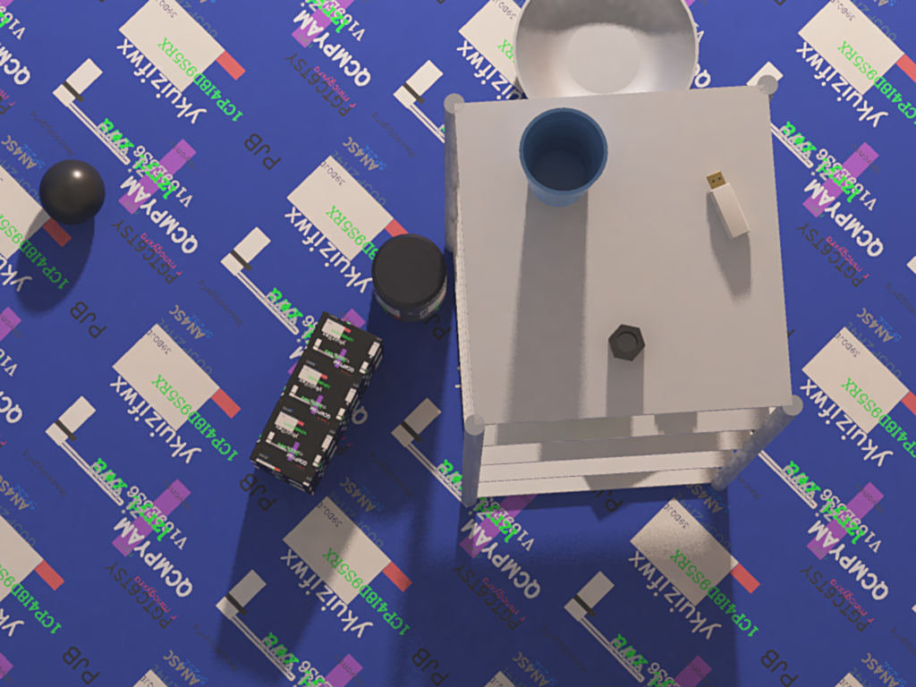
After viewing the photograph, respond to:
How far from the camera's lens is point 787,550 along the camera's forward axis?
3.113 m

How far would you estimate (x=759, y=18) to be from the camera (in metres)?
3.187

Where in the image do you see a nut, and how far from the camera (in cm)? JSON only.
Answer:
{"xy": [634, 334], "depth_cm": 244.8}

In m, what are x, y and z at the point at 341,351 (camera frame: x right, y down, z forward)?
(-0.115, 0.007, 3.042)

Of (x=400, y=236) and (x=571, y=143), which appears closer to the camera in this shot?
(x=571, y=143)

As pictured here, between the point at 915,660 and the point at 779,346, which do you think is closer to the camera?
the point at 779,346

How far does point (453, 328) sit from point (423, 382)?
0.205ft

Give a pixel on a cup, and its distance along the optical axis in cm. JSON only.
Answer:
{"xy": [563, 155], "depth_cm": 247.7}

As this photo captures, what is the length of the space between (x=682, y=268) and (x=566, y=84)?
2.414 feet

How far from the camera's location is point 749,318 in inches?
96.99

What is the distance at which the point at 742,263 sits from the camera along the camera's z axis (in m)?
2.469

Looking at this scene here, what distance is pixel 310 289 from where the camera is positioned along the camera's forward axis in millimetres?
3147

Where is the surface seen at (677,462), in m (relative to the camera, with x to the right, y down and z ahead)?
(0.209, 0.113, 2.949)

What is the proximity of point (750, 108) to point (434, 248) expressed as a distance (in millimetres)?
619

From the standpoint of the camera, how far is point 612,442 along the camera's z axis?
278.4 centimetres

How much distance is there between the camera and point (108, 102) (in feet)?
10.409

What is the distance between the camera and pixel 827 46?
318.3cm

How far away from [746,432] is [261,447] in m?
0.514
